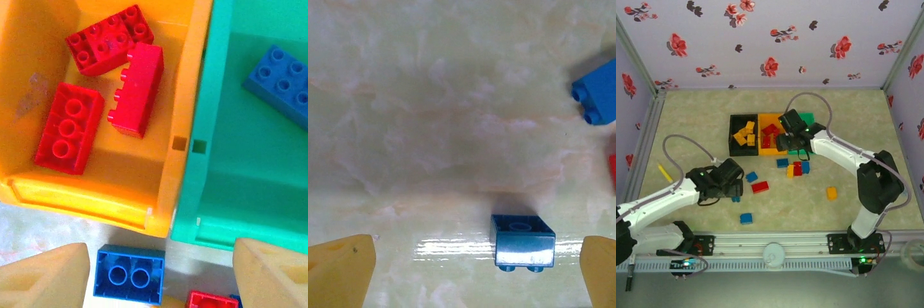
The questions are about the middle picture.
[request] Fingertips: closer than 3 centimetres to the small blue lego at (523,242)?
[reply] no
